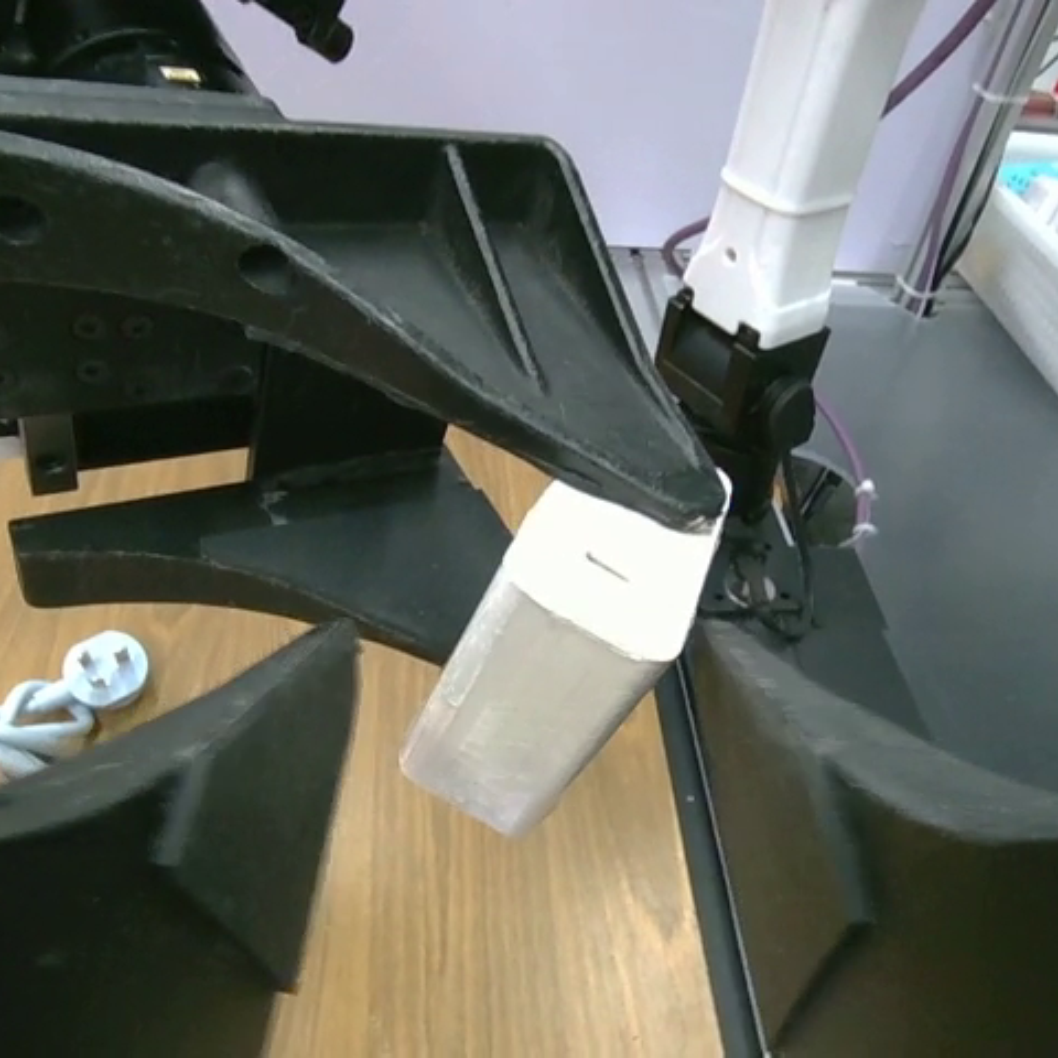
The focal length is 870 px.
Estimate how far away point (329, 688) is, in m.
0.128
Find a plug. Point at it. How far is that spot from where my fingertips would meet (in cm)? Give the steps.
Where the fingertips would meet: at (525, 635), depth ≈ 14.9 cm
Plug: at (565, 662), depth ≈ 12.4 cm
Forward = object depth - fingertip depth = 12.4 - 14.9 = -2.5 cm
Right of the fingertips ≈ 0.7 cm
Down from the fingertips ≈ 0.1 cm
Distance = √(forward² + right² + down²) = √((-2.5)² + 0.7² + 0.1²) = 2.6 cm
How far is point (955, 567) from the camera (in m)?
0.547
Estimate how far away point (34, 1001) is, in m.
0.060
